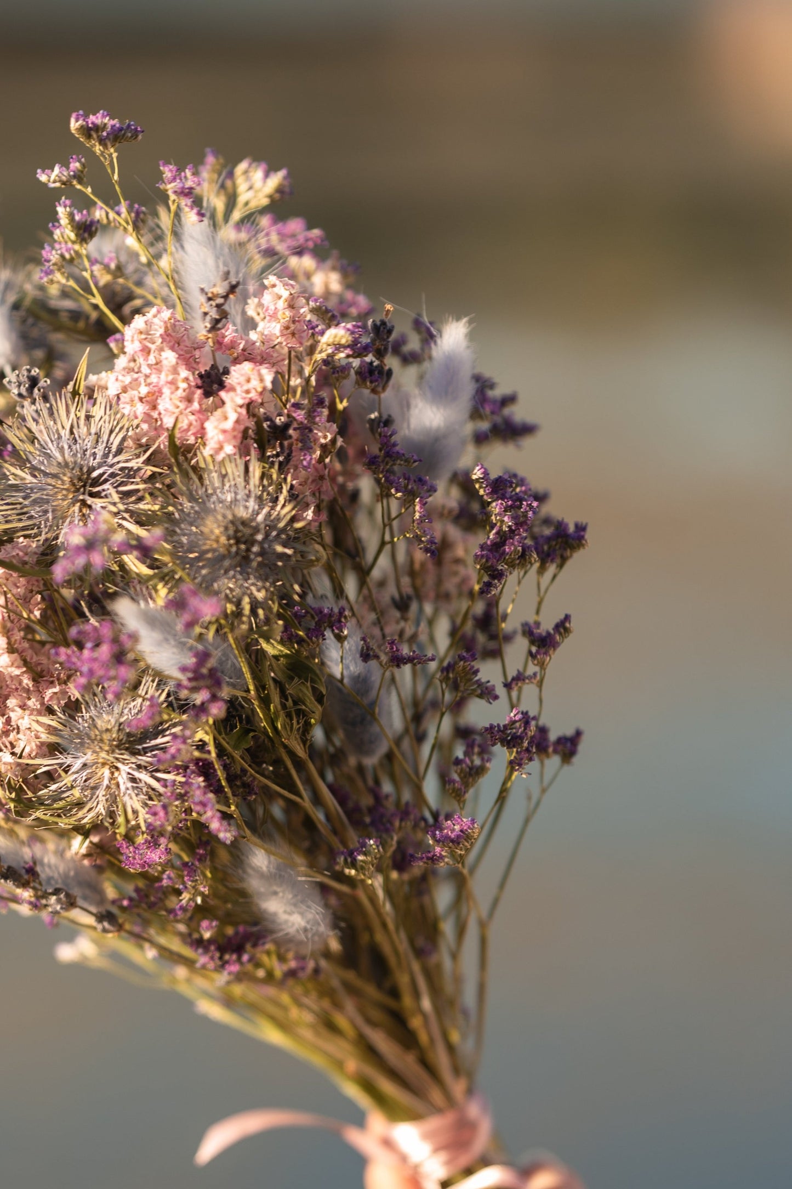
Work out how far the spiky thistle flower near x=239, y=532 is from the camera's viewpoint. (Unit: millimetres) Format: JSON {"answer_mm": 337}
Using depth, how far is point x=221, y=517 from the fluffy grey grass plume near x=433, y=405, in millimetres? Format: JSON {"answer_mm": 75}
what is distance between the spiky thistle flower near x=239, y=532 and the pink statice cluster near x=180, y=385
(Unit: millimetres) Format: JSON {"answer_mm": 37}
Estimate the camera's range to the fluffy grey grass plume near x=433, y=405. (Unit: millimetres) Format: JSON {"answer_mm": 385}
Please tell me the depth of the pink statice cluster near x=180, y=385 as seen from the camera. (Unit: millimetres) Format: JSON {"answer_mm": 344}
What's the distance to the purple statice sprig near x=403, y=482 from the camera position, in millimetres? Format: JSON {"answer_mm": 362}
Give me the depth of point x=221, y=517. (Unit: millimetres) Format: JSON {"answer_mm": 338}
